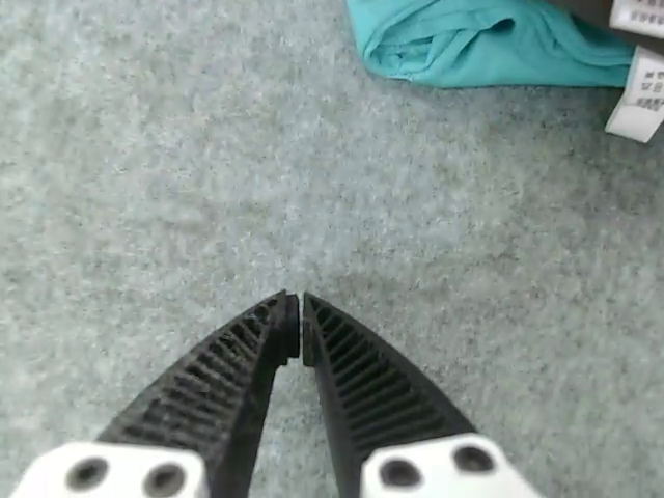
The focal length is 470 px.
The spot at pixel 549,415 has a depth from the camera of 13 cm.
The photo places the spot at pixel 115,23 at a depth of 14 cm.
From where the picture was taken, the spot at pixel 103,415 is about 13 cm away.
